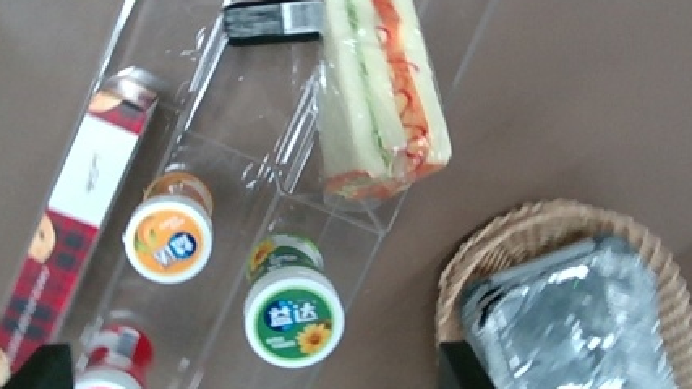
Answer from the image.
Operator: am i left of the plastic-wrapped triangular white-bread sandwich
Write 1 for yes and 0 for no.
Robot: 1
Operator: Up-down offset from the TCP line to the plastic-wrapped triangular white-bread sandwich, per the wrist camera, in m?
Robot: 0.040 metres up
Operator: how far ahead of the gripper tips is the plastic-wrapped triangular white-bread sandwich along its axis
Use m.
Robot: 0.172 metres
